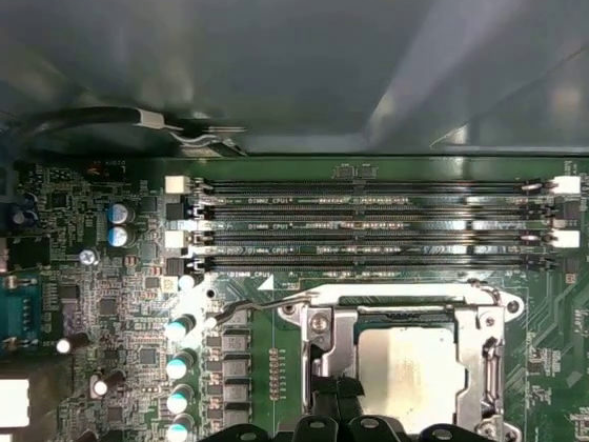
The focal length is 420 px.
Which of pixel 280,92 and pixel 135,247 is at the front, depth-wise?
Pixel 280,92
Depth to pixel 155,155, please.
Around 17.5 cm
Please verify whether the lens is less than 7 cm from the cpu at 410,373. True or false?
False
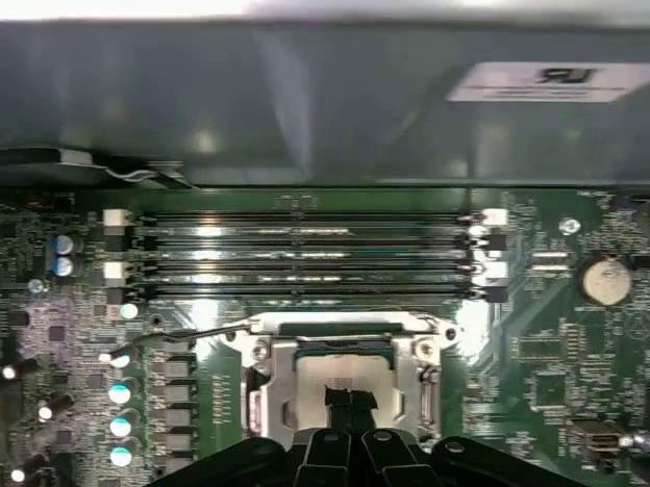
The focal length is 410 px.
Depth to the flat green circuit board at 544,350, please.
Around 18.2 cm
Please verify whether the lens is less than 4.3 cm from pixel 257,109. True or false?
False
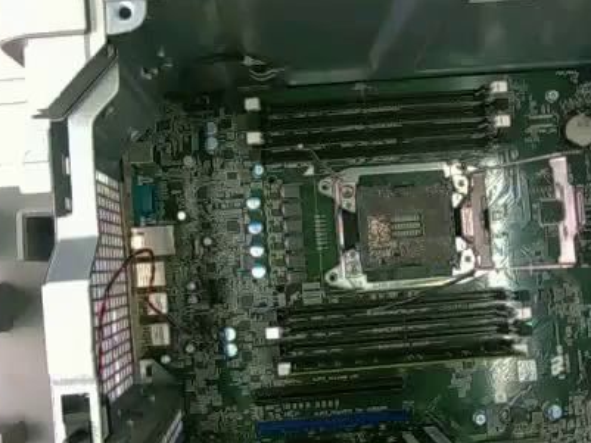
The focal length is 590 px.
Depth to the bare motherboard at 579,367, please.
Around 36.1 cm
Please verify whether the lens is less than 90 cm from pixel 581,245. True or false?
True
